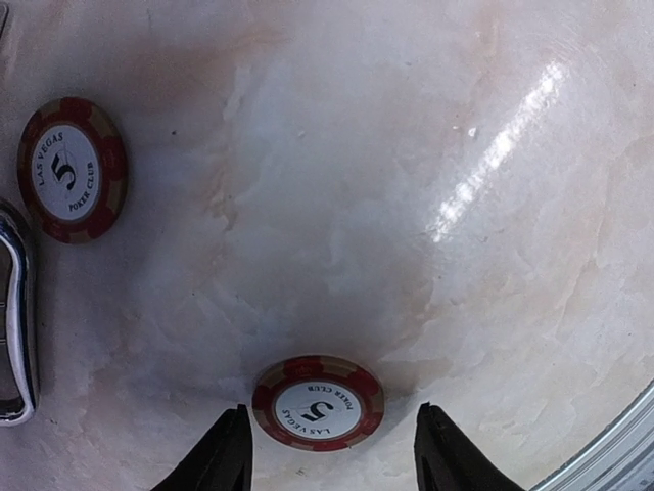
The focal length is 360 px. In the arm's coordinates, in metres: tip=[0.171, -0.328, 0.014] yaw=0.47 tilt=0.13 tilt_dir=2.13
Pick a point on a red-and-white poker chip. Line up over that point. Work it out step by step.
Red-and-white poker chip: pixel (314, 403)
Going straight down, the gripper lands at: (332, 422)
Error right in the image ≈ -0.005 m
Error up in the image ≈ 0.006 m
Image right, in the arm's axes = (cos(yaw), sin(yaw)) = (cos(0.47), sin(0.47)) = (0.892, 0.453)
Image up, in the arm's axes = (-sin(yaw), cos(yaw)) = (-0.453, 0.892)
Move = error right × image right + error up × image up = -0.005 × (0.892, 0.453) + 0.006 × (-0.453, 0.892) = (-0.007, 0.003) m
New position = tip + move = (0.171, -0.328) + (-0.007, 0.003) = (0.164, -0.325) m
Length of the move = √((-0.007)² + 0.003²) = 0.008 m
Already lined up (within 0.02 m)? 0.008 < 0.02, so yes
